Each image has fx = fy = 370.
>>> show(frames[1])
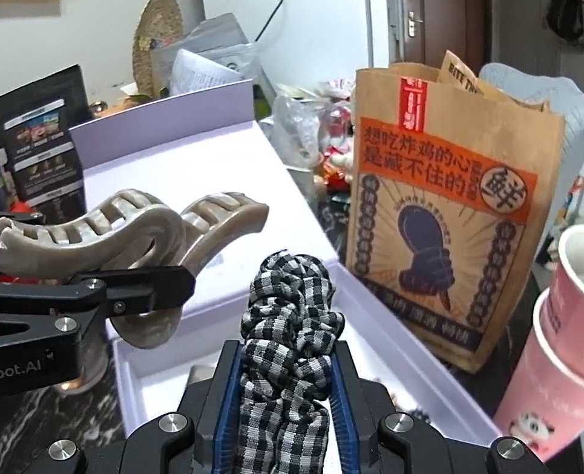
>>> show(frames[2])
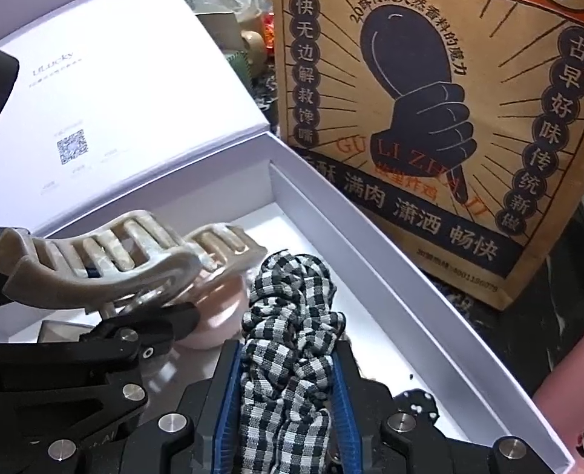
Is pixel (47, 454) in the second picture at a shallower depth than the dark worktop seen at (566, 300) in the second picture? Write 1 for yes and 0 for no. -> 1
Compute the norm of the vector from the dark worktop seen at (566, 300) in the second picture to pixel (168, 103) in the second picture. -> Approximately 0.268 metres.
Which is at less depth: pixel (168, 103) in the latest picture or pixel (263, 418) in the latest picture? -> I'd say pixel (263, 418) in the latest picture.
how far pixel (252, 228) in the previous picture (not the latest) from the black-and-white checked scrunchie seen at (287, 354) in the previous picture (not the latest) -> Roughly 0.084 metres in a straight line.
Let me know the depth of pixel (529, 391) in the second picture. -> 0.149 metres, roughly.
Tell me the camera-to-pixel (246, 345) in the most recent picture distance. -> It's roughly 0.106 metres from the lens.
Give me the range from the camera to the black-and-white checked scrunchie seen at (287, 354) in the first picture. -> Somewhere near 0.102 metres.
